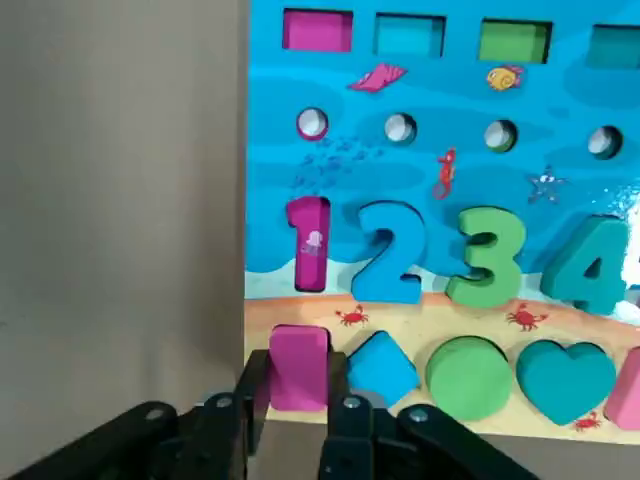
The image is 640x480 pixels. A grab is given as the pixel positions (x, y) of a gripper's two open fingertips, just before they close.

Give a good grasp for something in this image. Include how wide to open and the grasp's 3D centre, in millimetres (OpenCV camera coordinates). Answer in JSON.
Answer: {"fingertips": [[465, 326], [510, 184]], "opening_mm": 62, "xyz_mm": [69, 5, 161]}

